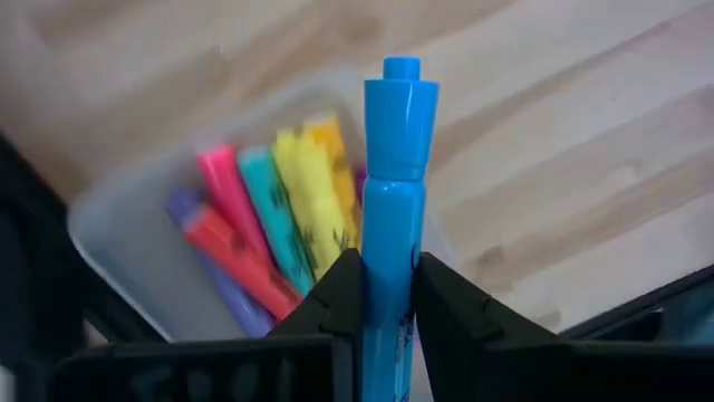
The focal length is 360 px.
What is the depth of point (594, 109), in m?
0.212
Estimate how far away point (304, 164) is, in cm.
17.4
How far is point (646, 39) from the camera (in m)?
0.201
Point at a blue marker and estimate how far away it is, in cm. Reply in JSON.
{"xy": [397, 191], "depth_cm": 8.5}
